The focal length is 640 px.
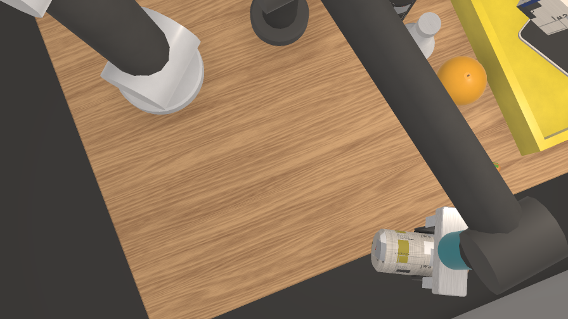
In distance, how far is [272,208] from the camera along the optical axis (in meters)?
1.037

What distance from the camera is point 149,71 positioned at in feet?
2.964

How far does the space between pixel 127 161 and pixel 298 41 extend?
345 millimetres

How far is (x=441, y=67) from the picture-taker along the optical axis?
1.015m

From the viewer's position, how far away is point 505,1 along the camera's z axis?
1.071m

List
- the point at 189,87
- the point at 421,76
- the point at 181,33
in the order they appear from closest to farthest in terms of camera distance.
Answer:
the point at 421,76 < the point at 181,33 < the point at 189,87

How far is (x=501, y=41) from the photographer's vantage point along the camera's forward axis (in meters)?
1.065

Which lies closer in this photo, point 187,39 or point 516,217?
point 516,217

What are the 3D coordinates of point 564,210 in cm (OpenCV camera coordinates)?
(83.1, 15.1, 188.4)

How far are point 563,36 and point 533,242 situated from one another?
1.847ft

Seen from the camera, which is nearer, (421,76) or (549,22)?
(421,76)

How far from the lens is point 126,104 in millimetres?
1049

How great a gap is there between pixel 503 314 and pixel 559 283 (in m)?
0.210

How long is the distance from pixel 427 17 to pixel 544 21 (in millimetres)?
263

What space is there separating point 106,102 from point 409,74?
0.598 meters

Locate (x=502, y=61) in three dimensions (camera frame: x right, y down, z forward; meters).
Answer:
(0.339, -0.152, 0.988)

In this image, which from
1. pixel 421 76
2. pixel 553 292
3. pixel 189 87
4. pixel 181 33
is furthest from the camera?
pixel 553 292

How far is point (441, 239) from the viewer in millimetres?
801

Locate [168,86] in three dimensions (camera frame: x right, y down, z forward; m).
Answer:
(-0.170, -0.108, 0.938)

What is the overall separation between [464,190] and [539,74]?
524 millimetres

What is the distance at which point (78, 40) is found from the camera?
105.7 cm

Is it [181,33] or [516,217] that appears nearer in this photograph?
[516,217]

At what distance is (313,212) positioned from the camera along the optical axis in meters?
1.037
